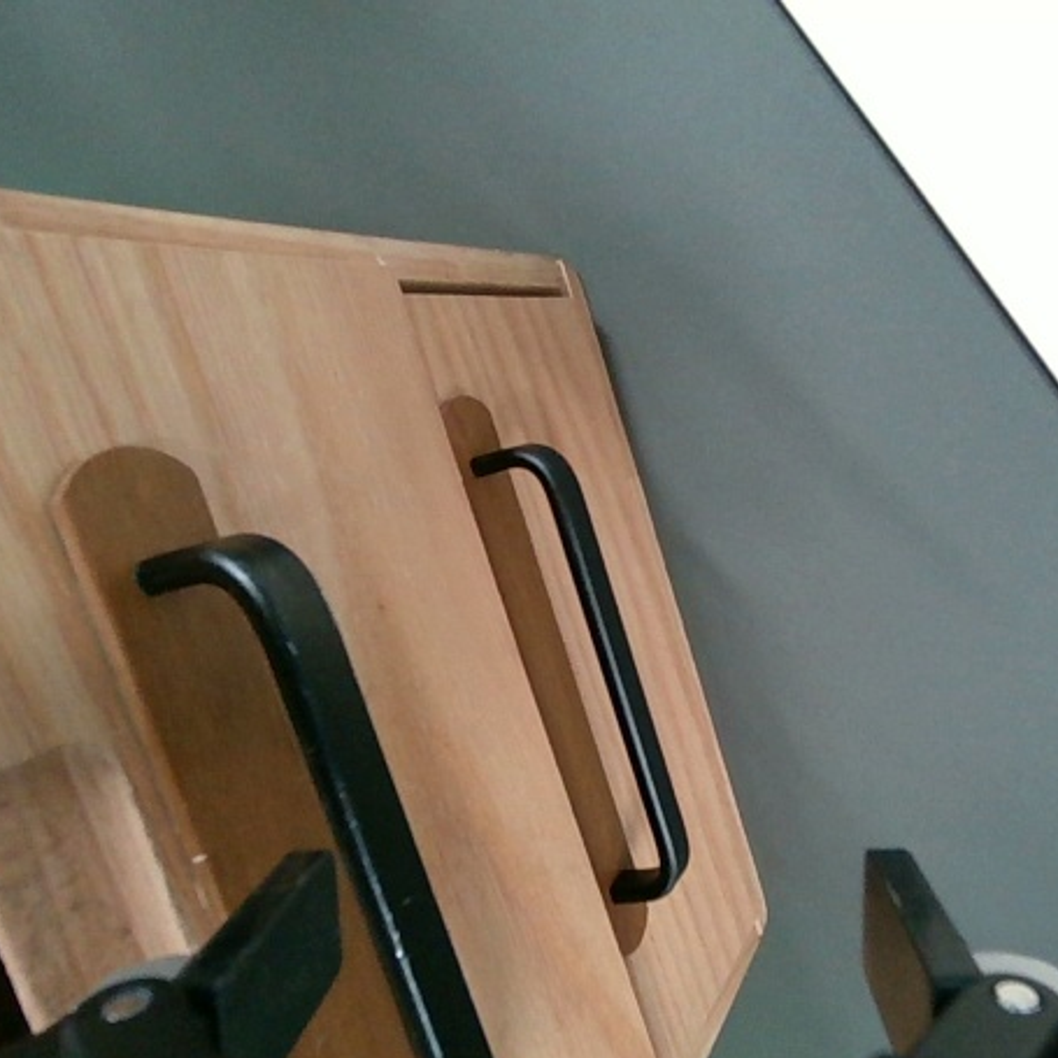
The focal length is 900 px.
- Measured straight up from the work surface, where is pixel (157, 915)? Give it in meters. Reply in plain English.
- It's 0.293 m up.
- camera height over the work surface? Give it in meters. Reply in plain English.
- It's 0.391 m up.
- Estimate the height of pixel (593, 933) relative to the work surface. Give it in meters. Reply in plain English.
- Its height is 0.166 m.
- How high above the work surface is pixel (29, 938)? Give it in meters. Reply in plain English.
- It's 0.312 m up.
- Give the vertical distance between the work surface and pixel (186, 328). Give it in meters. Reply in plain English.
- It's 0.236 m up.
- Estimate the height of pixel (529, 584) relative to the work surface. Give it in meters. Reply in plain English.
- Its height is 0.126 m.
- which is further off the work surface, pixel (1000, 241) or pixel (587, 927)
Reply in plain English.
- Pixel (587, 927) is higher.
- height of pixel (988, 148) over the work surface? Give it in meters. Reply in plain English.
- It's 0.000 m up.
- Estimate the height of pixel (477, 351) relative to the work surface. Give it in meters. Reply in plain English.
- It's 0.104 m up.
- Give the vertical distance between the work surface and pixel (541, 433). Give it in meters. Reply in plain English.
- It's 0.080 m up.
